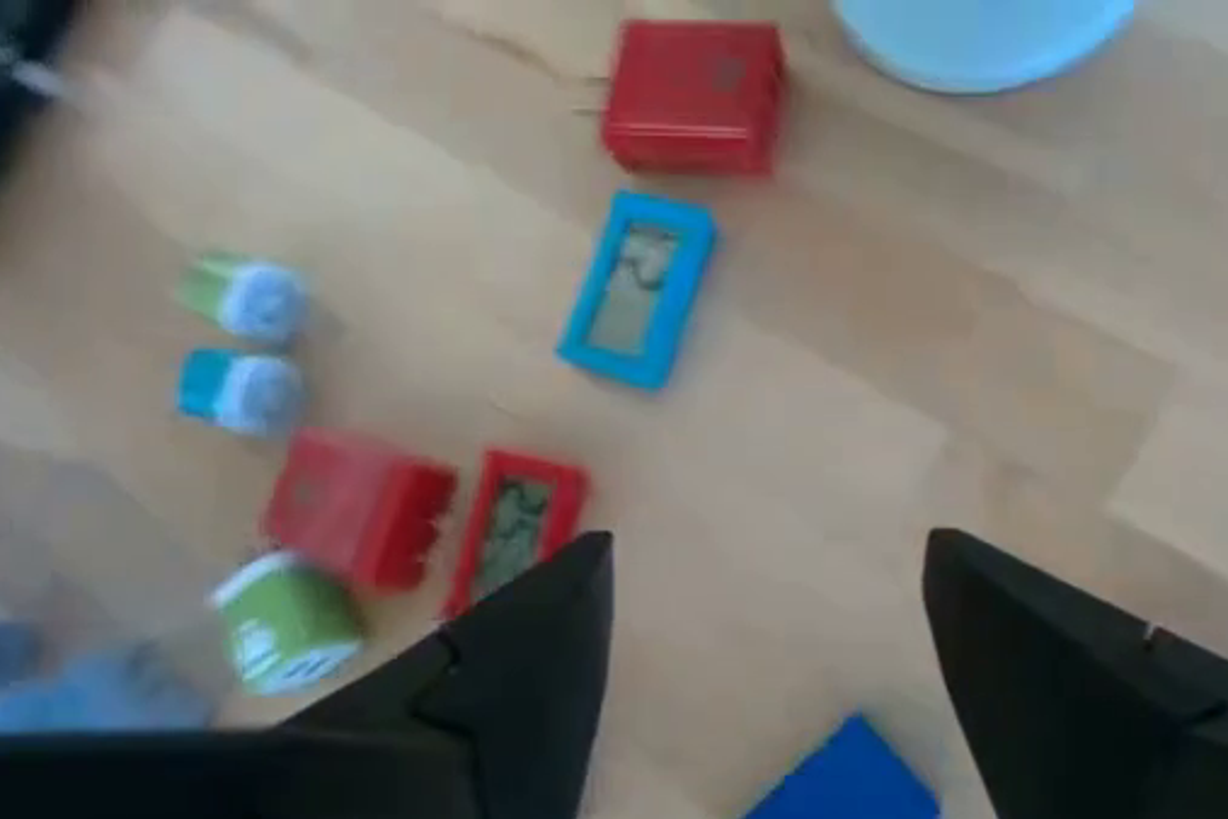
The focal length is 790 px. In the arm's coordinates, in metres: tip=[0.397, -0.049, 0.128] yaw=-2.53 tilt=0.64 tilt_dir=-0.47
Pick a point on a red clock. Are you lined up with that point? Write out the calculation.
Red clock: at (693, 107)
Going straight down, the gripper lands at: (889, 579)
Offset right in the image ≈ -0.054 m
Offset up in the image ≈ 0.151 m
Image right, in the arm's axes = (cos(yaw), sin(yaw)) = (cos(-2.53), sin(-2.53)) = (-0.819, -0.574)
Image up, in the arm's axes = (-sin(yaw), cos(yaw)) = (0.574, -0.819)
Move = offset right × image right + offset up × image up = -0.054 × (-0.819, -0.574) + 0.151 × (0.574, -0.819) = (0.131, -0.093) m
Target = tip + move = (0.397, -0.049) + (0.131, -0.093) = (0.528, -0.142) m
Distance to move = √(0.131² + (-0.093)²) = 0.161 m
Lined up (within 0.02 m)? 0.161 ≥ 0.02, so no
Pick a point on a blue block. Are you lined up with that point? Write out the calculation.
Blue block: at (848, 810)
Going straight down, the gripper lands at: (889, 579)
Offset right in the image ≈ -0.012 m
Offset up in the image ≈ -0.064 m
Image right, in the arm's axes = (cos(yaw), sin(yaw)) = (cos(-2.53), sin(-2.53)) = (-0.819, -0.574)
Image up, in the arm's axes = (-sin(yaw), cos(yaw)) = (0.574, -0.819)
Move = offset right × image right + offset up × image up = -0.012 × (-0.819, -0.574) + (-0.064) × (0.574, -0.819) = (-0.027, 0.059) m
Target = tip + move = (0.397, -0.049) + (-0.027, 0.059) = (0.370, 0.010) m
Distance to move = √((-0.027)² + 0.059²) = 0.065 m
Lined up (within 0.02 m)? 0.065 ≥ 0.02, so no
